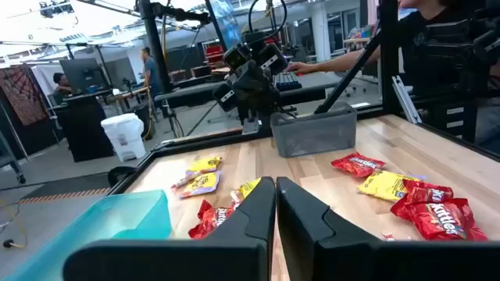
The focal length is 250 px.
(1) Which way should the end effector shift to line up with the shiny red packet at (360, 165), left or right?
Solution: right
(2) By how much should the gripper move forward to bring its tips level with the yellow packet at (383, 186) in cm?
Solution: 24.8
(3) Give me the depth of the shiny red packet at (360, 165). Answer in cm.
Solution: 47.6
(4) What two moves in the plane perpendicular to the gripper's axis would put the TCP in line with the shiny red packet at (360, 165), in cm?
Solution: 19.3 right; 14.6 down
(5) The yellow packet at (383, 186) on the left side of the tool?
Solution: no
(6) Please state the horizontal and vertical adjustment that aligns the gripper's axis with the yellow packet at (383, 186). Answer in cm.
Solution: 19.1 right; 14.1 down
